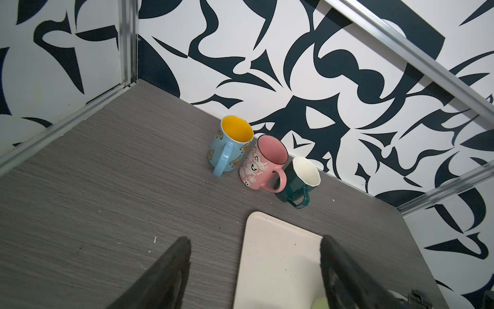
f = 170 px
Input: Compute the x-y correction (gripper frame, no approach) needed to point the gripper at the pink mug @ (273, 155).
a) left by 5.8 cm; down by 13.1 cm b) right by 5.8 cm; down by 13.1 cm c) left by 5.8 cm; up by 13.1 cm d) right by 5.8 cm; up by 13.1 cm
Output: b
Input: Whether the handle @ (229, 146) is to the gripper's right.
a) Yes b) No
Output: b
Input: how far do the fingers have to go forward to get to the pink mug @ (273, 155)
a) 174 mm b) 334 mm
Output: b
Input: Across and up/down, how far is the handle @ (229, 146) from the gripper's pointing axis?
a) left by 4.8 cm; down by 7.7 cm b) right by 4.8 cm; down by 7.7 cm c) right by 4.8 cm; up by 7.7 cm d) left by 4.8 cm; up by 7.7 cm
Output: a
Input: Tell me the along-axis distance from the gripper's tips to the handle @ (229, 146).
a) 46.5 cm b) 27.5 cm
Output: b
